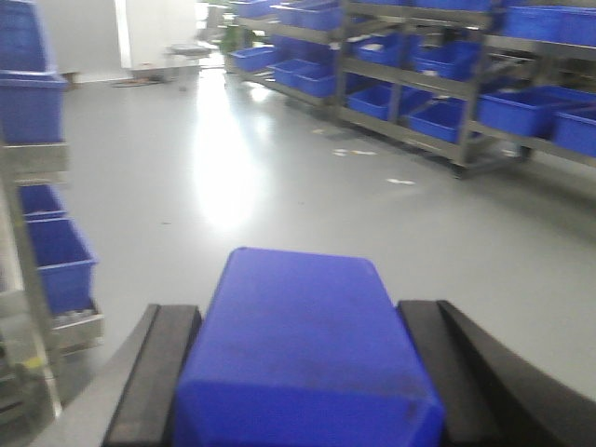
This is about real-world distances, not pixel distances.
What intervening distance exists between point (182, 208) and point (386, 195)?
1.153 metres

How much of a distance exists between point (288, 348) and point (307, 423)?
1.4 centimetres

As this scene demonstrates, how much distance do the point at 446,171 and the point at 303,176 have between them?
92.9cm

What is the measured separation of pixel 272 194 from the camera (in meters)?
2.667

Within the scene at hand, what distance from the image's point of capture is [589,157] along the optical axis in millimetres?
2103

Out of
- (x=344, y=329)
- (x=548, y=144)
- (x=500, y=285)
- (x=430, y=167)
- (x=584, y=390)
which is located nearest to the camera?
(x=344, y=329)

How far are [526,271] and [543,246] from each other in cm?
26.1

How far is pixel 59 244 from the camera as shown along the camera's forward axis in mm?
1534

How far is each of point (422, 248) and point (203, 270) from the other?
0.996 meters

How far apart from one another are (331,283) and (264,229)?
217.8cm

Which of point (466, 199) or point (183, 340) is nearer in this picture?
point (183, 340)

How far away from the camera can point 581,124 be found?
210.7 cm

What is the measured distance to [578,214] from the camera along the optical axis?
2.415 metres

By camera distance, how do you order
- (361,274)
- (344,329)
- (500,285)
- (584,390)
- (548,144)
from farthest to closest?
(548,144), (500,285), (584,390), (361,274), (344,329)

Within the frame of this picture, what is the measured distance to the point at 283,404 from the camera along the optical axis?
0.238 ft

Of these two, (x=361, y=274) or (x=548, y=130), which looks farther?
(x=548, y=130)

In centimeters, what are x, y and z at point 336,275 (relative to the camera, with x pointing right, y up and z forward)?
(1.0, -1.7, 11.2)

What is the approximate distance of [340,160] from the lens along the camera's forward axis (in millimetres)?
3172

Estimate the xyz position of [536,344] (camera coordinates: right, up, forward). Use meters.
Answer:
(0.808, -0.461, 1.554)

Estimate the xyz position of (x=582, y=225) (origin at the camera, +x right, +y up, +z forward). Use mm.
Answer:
(1429, -94, 2311)

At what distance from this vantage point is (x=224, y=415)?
0.240ft

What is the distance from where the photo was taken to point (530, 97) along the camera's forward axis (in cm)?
266.2

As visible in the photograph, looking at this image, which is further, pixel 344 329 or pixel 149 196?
pixel 149 196
